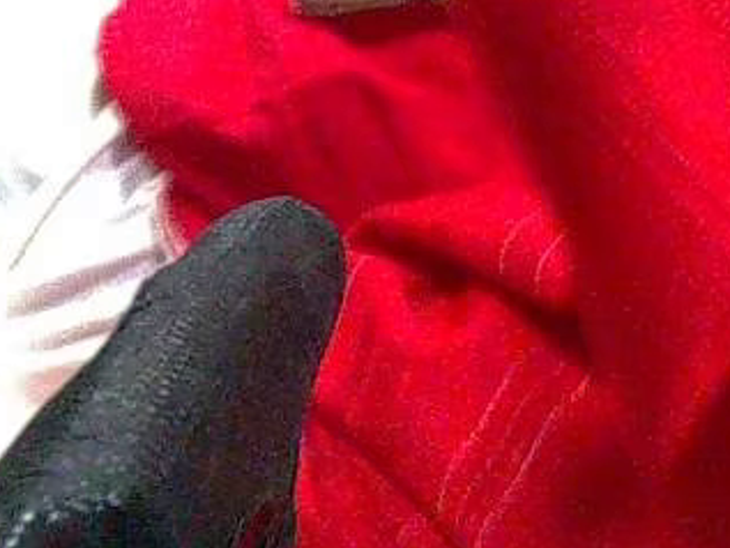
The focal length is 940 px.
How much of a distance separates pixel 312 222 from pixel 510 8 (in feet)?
0.10

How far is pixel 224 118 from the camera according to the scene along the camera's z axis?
1.048ft

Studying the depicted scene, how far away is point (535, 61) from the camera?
0.317 feet

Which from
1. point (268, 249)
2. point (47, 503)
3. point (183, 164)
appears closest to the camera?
point (47, 503)

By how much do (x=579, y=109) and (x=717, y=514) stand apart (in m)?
0.05

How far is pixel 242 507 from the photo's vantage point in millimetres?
76

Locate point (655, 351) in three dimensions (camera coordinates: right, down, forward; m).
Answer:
(0.031, 0.009, 0.100)

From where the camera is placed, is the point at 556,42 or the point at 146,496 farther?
the point at 556,42

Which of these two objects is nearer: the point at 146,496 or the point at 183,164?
the point at 146,496

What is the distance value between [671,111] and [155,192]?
24.3cm

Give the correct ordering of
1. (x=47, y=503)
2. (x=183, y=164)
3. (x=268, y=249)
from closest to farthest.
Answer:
(x=47, y=503)
(x=268, y=249)
(x=183, y=164)

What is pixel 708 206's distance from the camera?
0.310 ft

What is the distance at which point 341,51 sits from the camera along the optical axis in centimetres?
34.4

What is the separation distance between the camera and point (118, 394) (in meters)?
0.07

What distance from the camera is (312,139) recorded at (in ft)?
1.06

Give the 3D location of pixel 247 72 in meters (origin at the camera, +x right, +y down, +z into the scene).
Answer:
(-0.041, -0.072, 0.336)

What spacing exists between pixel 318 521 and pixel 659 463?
0.12 metres

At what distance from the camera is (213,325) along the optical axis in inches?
2.96

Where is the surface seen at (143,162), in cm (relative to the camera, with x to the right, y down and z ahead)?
(-7.3, -3.8, 32.5)

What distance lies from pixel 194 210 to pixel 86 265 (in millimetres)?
37

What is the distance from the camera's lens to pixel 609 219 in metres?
0.10

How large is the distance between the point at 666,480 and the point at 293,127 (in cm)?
23.9
